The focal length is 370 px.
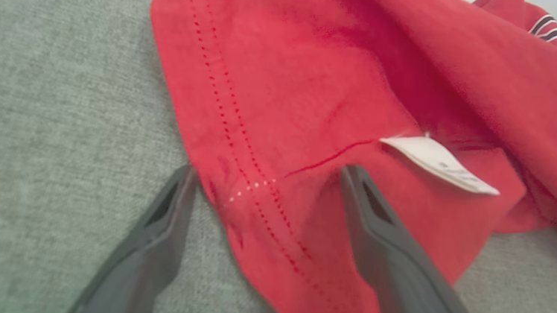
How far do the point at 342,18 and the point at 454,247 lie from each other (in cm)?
8.8

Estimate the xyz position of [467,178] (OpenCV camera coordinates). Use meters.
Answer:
(0.061, 0.007, 0.118)

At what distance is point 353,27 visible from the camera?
0.132m

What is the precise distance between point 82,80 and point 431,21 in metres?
0.115

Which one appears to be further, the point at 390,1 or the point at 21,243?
the point at 390,1

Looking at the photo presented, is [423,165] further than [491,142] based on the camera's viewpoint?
No

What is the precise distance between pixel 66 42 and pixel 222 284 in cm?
8.8

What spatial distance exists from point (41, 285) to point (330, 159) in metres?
0.084

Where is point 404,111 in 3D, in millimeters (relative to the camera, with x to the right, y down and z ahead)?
(49, -17, 141)

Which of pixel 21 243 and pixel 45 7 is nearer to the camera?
pixel 21 243

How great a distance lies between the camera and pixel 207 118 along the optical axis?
0.363 feet

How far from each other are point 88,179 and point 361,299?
8.1 centimetres

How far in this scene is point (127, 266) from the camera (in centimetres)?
7.1

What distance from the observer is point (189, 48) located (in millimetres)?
116

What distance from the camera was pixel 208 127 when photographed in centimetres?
11.0

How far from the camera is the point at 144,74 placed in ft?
0.386

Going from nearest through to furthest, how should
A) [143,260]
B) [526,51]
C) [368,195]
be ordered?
[143,260], [368,195], [526,51]

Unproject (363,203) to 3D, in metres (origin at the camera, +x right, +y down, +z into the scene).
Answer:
(0.021, 0.012, 0.090)

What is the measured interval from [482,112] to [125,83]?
0.127 m

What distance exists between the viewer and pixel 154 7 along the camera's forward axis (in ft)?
0.387

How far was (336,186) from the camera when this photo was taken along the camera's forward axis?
4.40 inches

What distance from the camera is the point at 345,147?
11.8cm

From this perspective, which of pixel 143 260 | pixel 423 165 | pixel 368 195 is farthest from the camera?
pixel 423 165
